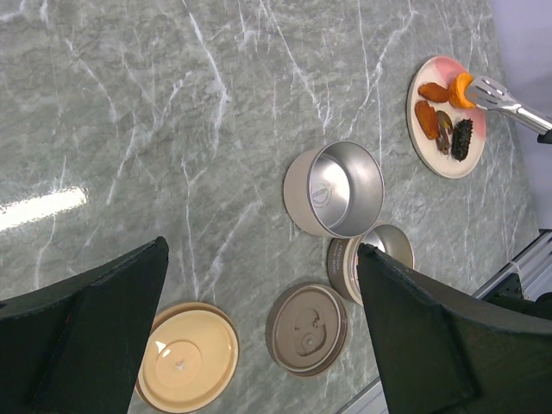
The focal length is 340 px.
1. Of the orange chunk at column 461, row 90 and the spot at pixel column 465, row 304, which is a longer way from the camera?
orange chunk at column 461, row 90
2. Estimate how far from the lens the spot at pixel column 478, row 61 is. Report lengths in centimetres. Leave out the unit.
64.7
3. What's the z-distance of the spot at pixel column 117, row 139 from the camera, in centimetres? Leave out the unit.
33.5
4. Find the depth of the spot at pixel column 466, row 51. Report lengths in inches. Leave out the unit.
24.8
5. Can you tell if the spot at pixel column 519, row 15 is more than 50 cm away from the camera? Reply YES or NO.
YES
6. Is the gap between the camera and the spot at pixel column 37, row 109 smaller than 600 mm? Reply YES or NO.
YES
